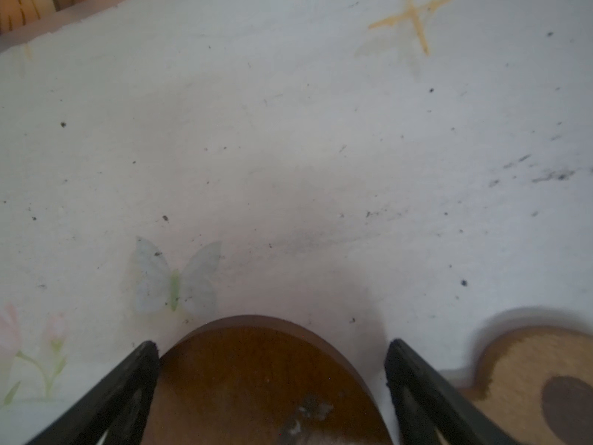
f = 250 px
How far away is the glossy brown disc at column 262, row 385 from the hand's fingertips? ~0.3in
